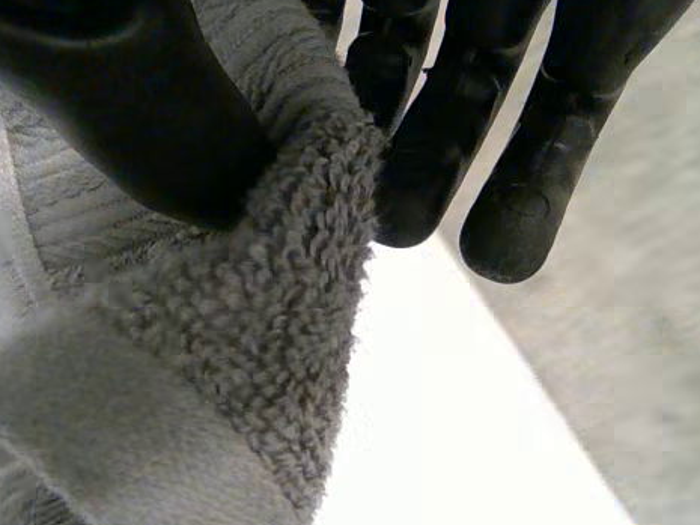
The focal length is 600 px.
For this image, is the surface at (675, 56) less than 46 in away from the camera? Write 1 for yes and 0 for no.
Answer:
1
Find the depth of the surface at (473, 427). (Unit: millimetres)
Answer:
The depth is 582 mm.
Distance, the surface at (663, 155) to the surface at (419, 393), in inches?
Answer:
My estimate is 13.8 in.
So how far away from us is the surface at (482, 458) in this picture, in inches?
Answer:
Somewhere near 22.1 in.
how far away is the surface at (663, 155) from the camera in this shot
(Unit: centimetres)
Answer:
62.3 cm.
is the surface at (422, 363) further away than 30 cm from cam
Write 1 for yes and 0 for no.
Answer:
1
